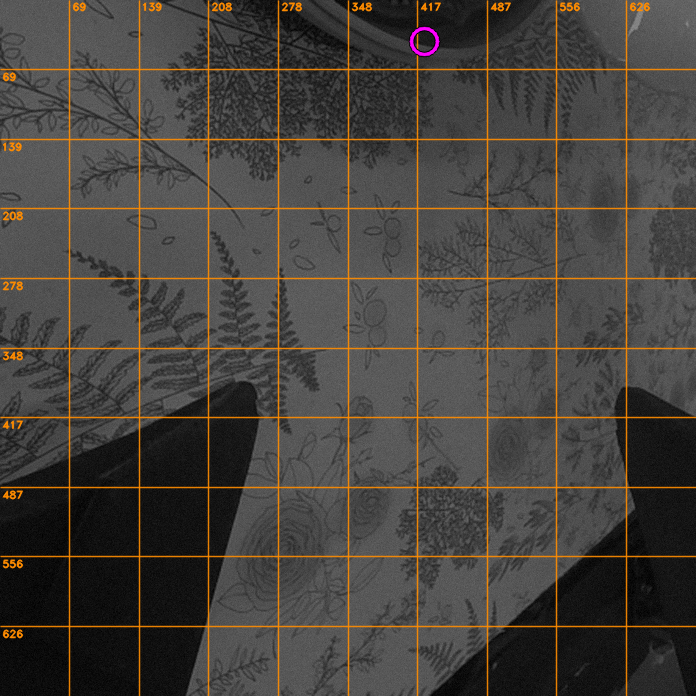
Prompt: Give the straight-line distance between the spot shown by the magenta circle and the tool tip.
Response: about 135mm

